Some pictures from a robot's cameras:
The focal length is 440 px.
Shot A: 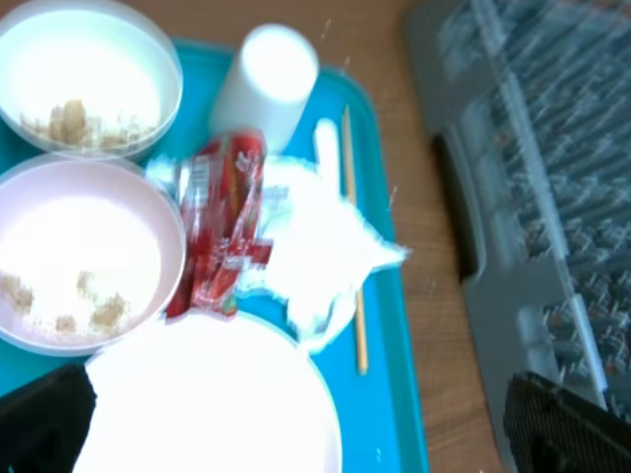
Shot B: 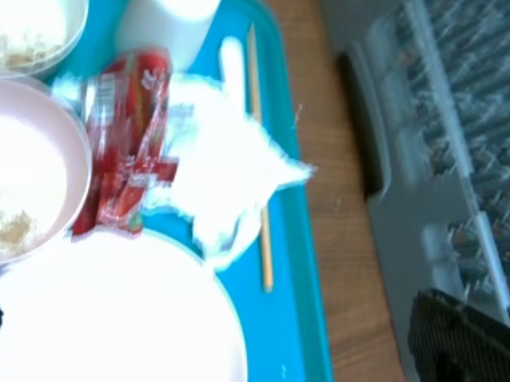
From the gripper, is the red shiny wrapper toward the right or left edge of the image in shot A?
left
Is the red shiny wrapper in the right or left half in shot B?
left
